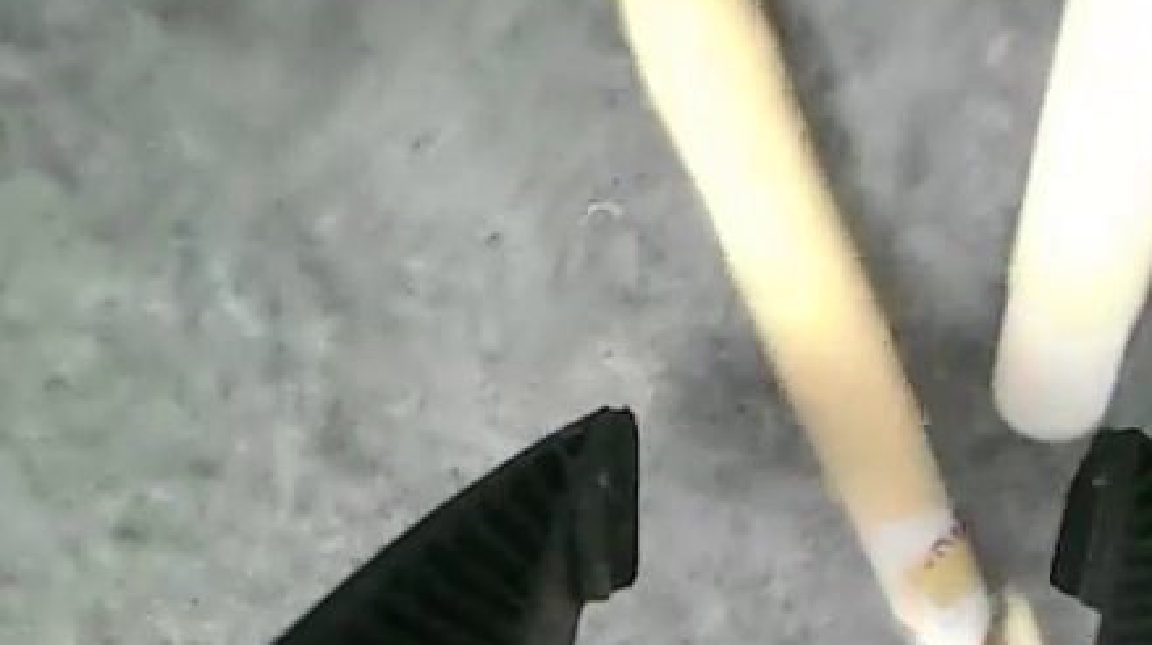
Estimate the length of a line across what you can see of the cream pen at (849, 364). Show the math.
Actual size ≈ 1.2 cm
Edge pixels: (786, 393), (894, 345)
Apparent size = √((894 - 786)² + (393 - 345)²) = 118 px
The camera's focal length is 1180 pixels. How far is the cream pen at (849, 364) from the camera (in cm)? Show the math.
Depth = focal length · actual size / apparent size = 1180 · 1.2 / 118 = 12.0 cm
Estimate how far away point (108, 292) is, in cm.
12.7
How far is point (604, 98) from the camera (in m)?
0.11
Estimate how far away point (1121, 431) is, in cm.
12.4
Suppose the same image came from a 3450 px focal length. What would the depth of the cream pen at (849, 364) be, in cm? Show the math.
Depth = focal length · actual size / apparent size = 3450 · 1.2 / 118 = 35.1 cm
